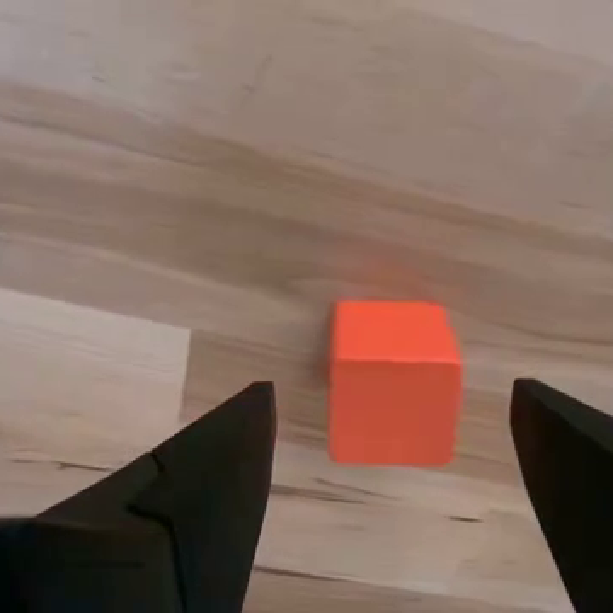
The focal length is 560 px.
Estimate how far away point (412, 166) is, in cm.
13.4
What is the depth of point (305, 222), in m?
0.140
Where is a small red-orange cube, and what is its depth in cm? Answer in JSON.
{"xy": [395, 363], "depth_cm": 12.3}
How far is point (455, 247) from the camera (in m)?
0.143
